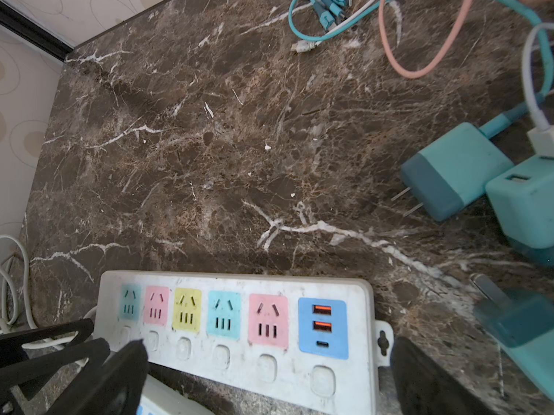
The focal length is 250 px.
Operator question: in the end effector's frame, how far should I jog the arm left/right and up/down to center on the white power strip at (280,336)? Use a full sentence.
The in-plane displacement from the gripper axis to the white power strip at (280,336) amounts to 1.0 centimeters to the right and 7.0 centimeters down.

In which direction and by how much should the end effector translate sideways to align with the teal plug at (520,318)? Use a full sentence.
Centering the tool tip on the teal plug at (520,318) calls for a sideways translation of 12.1 centimeters to the right.

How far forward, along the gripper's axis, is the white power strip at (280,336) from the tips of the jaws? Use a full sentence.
In the pointing direction, the distance still to close between the jaws and the white power strip at (280,336) is 6.0 centimeters.

